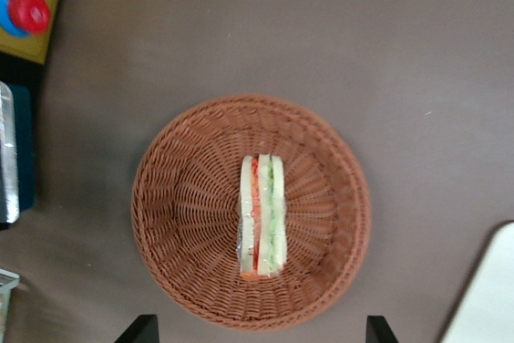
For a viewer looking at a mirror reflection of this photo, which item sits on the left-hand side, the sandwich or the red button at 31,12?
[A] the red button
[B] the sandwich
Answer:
B
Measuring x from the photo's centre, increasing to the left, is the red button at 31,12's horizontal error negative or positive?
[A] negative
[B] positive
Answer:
B
